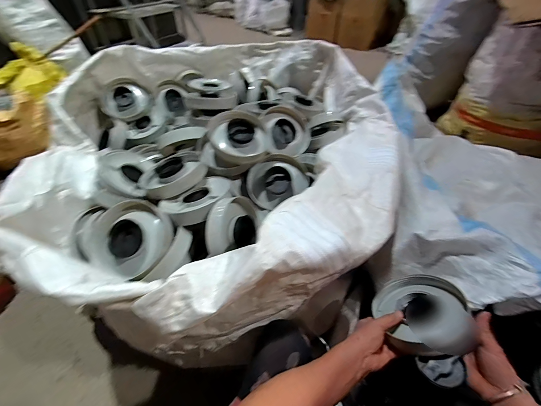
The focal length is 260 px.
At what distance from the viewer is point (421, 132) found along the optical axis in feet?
3.90

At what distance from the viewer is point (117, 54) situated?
1.02 meters

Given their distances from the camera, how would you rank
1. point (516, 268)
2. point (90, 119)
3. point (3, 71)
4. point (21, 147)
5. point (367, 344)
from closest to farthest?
point (367, 344), point (516, 268), point (90, 119), point (21, 147), point (3, 71)

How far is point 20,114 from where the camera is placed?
1.29m

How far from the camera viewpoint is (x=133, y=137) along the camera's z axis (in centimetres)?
92.9

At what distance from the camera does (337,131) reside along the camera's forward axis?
91.5 centimetres

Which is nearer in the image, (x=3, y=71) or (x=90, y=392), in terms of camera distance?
(x=90, y=392)

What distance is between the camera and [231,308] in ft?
1.58

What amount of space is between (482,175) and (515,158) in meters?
0.42

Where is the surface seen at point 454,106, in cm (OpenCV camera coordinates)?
(128.8, -67.5, 183.7)

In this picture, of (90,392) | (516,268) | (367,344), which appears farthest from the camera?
(90,392)

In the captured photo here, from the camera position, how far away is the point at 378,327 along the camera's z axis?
0.46 m

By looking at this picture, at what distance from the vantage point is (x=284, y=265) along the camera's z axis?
1.275 ft

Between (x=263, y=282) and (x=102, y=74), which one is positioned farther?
(x=102, y=74)

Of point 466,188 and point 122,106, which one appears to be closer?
point 466,188

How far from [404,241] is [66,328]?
1.11 metres

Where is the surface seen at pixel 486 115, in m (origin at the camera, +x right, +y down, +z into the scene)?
(1.224, -0.499, 1.486)

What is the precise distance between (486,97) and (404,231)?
57.03 inches

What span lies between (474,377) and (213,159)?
0.67 m

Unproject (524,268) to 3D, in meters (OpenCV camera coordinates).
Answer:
(0.504, 0.130, 0.521)

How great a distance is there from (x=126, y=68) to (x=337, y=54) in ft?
2.85

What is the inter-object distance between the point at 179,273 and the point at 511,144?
6.366 feet

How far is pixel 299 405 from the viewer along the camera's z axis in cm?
35.4
